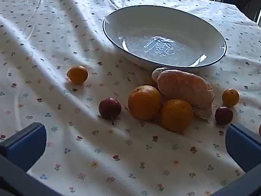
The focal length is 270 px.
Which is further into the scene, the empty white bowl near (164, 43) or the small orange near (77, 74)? the empty white bowl
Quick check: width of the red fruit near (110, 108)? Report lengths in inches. 1.1 in
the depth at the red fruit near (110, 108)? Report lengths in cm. 31.4 cm
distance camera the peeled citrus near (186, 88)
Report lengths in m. 0.331 m
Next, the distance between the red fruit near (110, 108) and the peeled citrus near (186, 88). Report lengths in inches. 3.8 in
